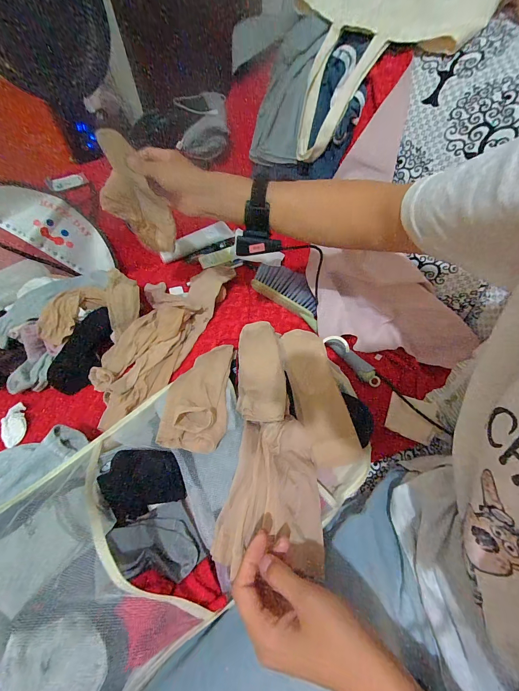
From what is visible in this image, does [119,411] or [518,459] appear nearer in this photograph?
[518,459]

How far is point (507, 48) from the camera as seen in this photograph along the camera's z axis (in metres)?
0.42

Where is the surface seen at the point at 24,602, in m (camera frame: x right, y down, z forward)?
(-0.261, 0.287, 0.317)

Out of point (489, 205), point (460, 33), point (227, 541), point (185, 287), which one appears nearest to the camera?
point (489, 205)

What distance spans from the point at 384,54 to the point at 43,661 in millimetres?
948

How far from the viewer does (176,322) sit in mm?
610

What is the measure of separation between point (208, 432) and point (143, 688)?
0.899 ft

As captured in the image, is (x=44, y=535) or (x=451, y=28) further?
(x=451, y=28)

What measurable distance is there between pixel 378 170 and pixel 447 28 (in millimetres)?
205

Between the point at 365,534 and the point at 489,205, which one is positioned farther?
the point at 365,534

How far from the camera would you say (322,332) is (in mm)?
604

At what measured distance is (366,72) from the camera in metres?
0.50

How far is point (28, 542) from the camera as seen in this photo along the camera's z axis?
0.35 metres

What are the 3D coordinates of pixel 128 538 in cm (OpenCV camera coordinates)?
(-17.7, 26.2, 38.6)

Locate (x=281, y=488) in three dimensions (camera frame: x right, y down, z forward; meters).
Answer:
(0.030, 0.196, 0.388)

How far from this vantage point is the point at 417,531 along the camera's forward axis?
36.5 centimetres

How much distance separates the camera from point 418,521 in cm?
37.1

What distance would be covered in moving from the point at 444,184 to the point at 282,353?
32.7 centimetres

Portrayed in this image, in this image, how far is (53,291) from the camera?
59.8 cm

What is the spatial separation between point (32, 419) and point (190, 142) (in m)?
0.74

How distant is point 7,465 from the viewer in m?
0.46

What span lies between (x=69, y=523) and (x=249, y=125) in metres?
0.87

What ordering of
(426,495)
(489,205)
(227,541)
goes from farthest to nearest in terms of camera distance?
(426,495)
(227,541)
(489,205)
